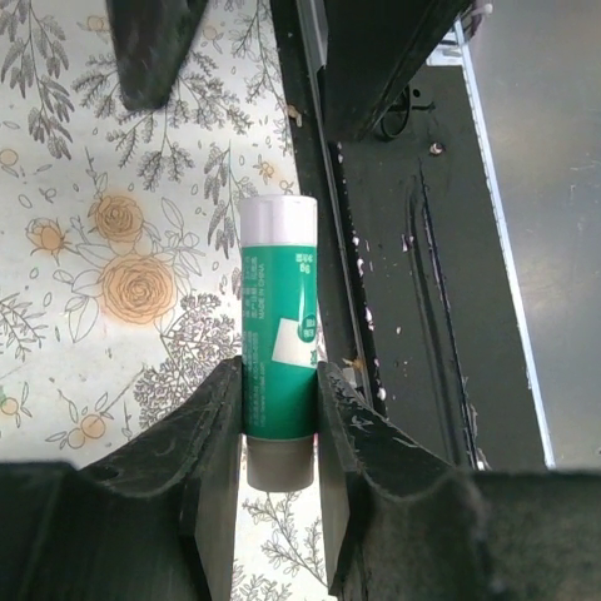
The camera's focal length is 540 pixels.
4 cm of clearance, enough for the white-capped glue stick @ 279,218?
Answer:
yes
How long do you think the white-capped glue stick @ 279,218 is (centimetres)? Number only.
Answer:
7.2
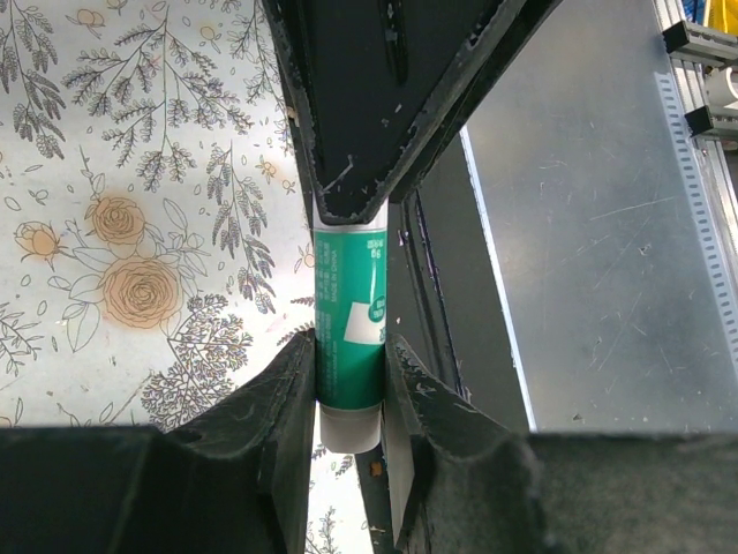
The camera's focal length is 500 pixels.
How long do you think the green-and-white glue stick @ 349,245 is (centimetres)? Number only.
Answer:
6.1
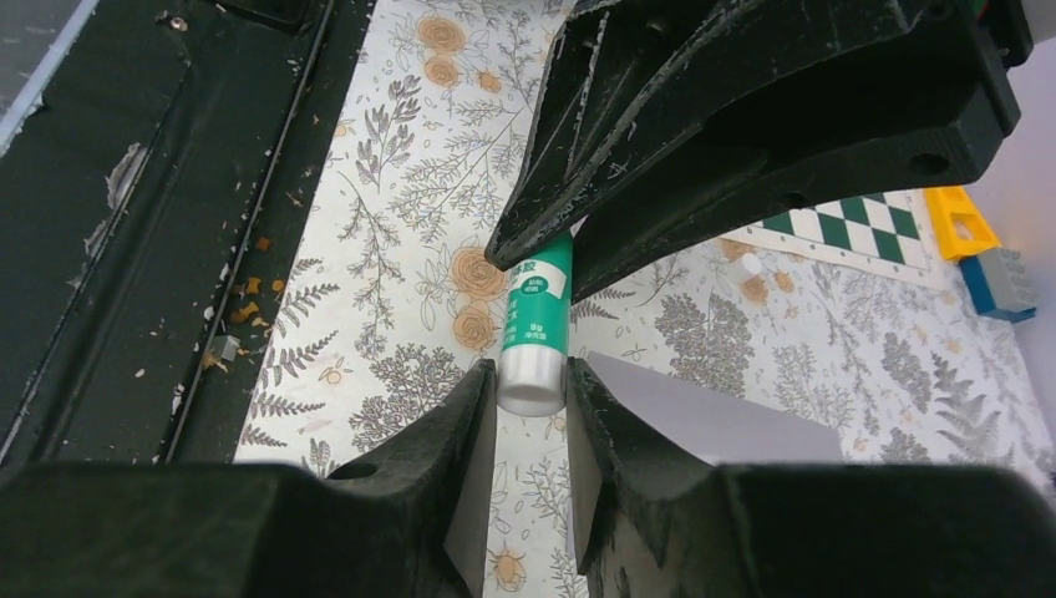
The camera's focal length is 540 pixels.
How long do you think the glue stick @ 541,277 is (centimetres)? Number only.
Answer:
4.8
